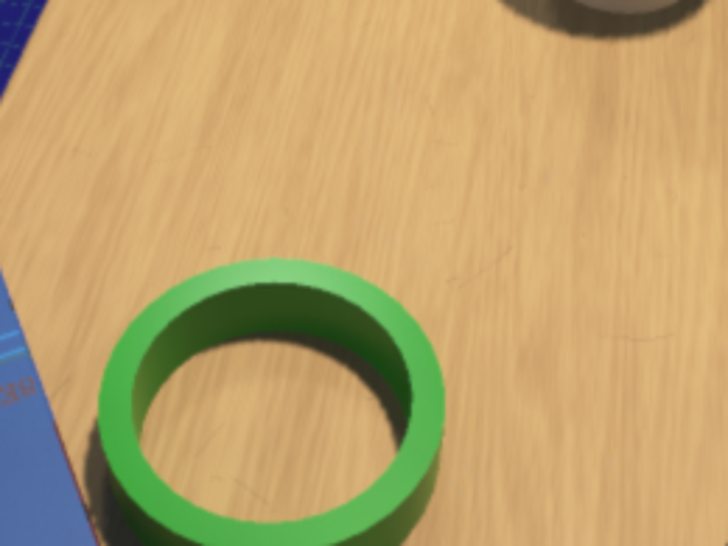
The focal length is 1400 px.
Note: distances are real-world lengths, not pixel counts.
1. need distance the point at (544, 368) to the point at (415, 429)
From the point at (544, 368) to the point at (415, 429) it is 0.059 m.
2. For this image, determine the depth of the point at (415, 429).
In camera coordinates, the point at (415, 429) has a depth of 0.375 m.
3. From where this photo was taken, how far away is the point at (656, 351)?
The picture puts the point at (656, 351) at a depth of 0.421 m.
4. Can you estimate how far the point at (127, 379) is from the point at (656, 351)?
The estimated distance from the point at (127, 379) to the point at (656, 351) is 0.156 m.
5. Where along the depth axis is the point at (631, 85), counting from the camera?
The camera is separated from the point at (631, 85) by 0.491 m.
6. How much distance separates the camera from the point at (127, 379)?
The range from the camera to the point at (127, 379) is 0.382 m.
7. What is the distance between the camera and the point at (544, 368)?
The point at (544, 368) has a depth from the camera of 0.417 m.
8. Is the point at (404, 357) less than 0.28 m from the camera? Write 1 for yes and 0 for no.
0
